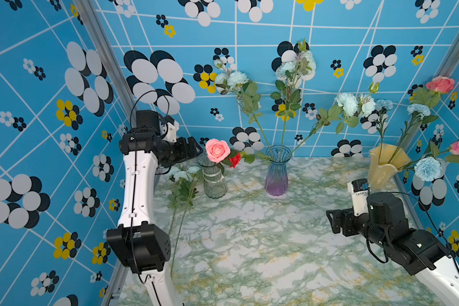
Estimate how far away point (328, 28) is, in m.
0.816
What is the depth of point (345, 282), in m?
0.860
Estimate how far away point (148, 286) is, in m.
0.572
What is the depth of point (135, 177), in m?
0.537
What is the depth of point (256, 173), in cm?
119.2
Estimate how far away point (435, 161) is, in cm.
74.1
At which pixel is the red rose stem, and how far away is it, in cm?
(250, 158), 88.4 cm
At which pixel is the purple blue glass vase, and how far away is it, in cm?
(277, 177), 107.7 cm
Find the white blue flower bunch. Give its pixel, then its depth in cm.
(348, 108), 75.2 cm
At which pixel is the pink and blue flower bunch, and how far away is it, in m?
(427, 160), 0.743 m
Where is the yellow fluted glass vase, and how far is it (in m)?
(384, 160), 1.001 m
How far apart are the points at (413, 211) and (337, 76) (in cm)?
67.4
